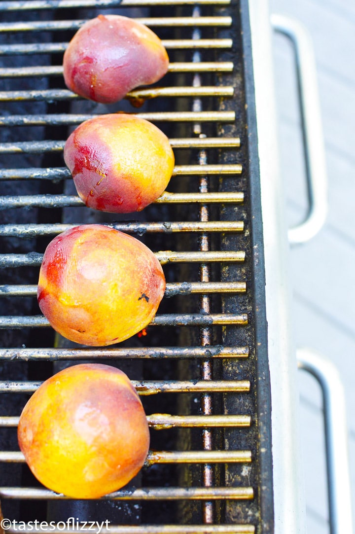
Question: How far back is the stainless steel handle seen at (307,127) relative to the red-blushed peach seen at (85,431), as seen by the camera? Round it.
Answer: 13 cm more distance.

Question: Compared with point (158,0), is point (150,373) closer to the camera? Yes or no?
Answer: no

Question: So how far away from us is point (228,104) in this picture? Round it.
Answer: Maybe 41 cm.

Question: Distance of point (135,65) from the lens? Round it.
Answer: About 38 cm from the camera.

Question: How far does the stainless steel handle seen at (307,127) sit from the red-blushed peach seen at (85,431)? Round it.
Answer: Around 25 cm.

